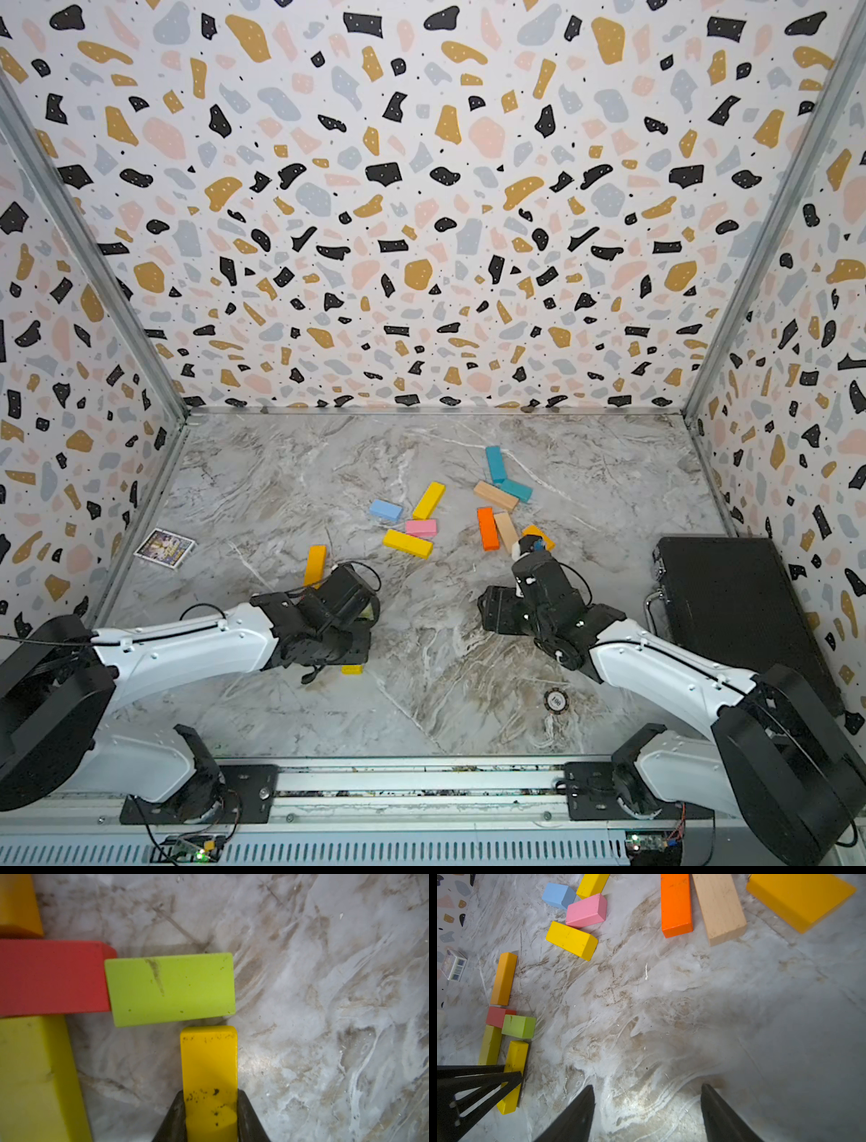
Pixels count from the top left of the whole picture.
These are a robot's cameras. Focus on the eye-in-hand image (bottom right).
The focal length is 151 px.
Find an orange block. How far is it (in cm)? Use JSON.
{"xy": [504, 979], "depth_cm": 26.7}
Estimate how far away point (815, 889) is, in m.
0.103
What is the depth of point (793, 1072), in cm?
10.6
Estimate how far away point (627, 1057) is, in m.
0.161
